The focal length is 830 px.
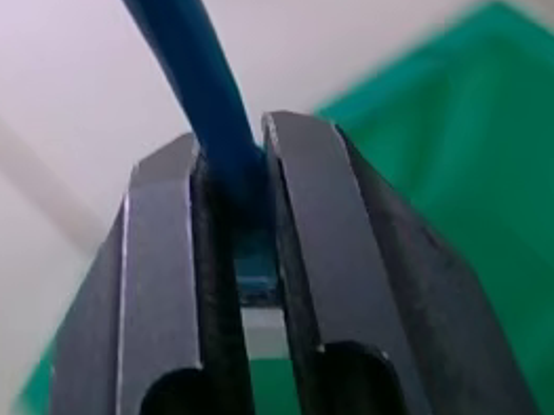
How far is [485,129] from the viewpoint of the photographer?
243 mm

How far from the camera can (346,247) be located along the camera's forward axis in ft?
0.24

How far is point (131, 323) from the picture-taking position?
0.07 metres

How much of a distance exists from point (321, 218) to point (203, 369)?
0.02 m

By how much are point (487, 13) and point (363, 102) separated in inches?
2.00

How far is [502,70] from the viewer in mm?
242

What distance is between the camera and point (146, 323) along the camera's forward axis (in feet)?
0.22

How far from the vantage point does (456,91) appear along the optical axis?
242 mm

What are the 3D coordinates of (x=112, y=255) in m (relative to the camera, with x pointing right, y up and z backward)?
(-0.015, -0.004, -0.076)

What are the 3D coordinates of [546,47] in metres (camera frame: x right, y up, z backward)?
(0.075, 0.045, -0.241)

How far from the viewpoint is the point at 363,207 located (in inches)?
3.06

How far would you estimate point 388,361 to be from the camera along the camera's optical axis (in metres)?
0.07

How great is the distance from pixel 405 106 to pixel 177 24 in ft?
0.56

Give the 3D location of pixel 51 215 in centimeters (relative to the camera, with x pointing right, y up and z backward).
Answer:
(-7.4, -0.3, -27.0)

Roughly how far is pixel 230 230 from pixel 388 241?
0.060 feet

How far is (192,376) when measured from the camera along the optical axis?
65mm

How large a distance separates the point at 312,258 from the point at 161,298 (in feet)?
0.04

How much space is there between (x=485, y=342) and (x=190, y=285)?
0.078 ft
